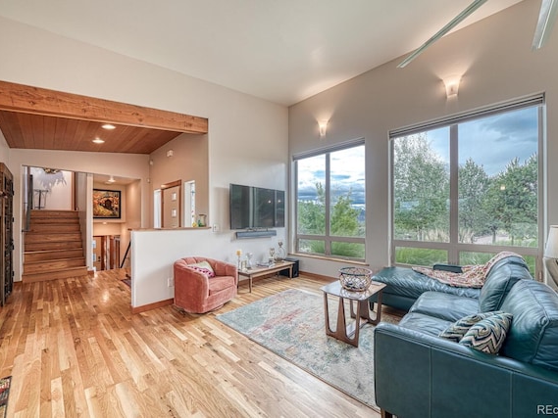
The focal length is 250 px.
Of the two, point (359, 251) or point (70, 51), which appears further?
point (359, 251)

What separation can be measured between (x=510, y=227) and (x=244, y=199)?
4.05 meters

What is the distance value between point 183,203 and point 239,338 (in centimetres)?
325

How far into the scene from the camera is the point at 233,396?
192cm

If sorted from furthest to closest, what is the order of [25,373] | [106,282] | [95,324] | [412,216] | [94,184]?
[94,184]
[106,282]
[412,216]
[95,324]
[25,373]

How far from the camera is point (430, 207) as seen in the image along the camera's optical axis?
155 inches

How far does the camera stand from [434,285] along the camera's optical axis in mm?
2995

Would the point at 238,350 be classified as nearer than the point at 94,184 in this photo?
Yes

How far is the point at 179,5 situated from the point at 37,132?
353 cm

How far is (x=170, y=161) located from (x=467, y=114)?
18.3 ft

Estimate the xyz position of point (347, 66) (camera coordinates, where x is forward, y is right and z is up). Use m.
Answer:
(4.26, 1.17, 2.43)

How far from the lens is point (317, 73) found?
14.7 feet

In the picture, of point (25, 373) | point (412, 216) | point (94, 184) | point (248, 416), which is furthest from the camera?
point (94, 184)

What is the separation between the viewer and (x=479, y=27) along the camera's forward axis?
3348mm

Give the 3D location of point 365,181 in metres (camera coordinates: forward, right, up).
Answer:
(4.59, 1.59, 0.50)

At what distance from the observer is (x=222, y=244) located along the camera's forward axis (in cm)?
463

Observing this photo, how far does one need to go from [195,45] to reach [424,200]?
4.11m

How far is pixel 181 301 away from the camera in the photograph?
11.8 feet

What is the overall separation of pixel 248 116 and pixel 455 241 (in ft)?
13.9

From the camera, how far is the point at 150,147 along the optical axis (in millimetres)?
6147

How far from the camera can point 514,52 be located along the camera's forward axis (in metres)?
3.09

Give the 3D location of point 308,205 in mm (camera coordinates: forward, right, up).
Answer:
(5666, 669, 89)

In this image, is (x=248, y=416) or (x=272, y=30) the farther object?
(x=272, y=30)
